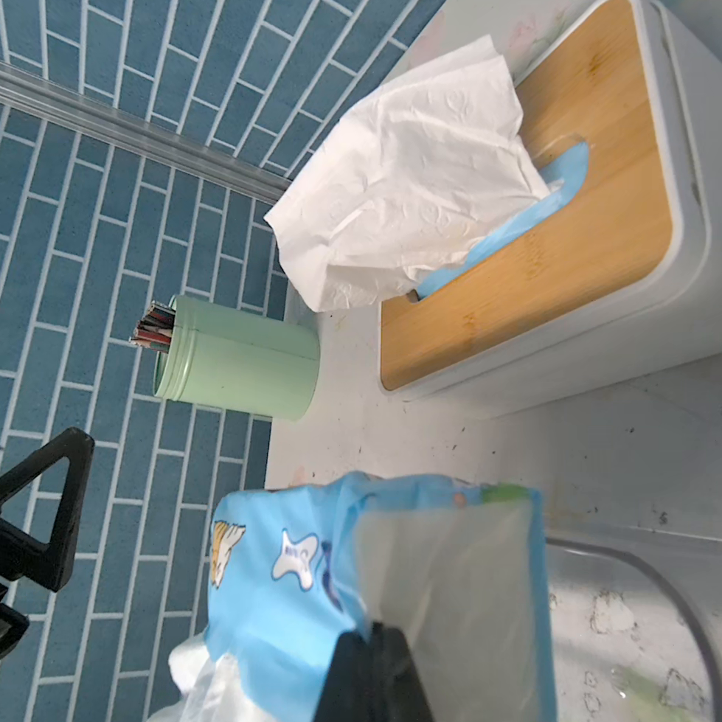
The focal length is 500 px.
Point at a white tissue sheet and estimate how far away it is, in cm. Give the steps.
Position in the image: (418, 175)
Opposite edges: (279, 251), (522, 119)
Apparent size = sqrt((522 - 279)**2 + (251 - 119)**2) = 277 px
Actual size ~ 12.2 cm
Depth = focal length * actual size / apparent size = 500 * 12.2 / 277 = 22.0 cm
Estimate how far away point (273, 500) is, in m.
0.13
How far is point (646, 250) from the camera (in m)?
0.16
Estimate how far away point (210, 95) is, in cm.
64.8
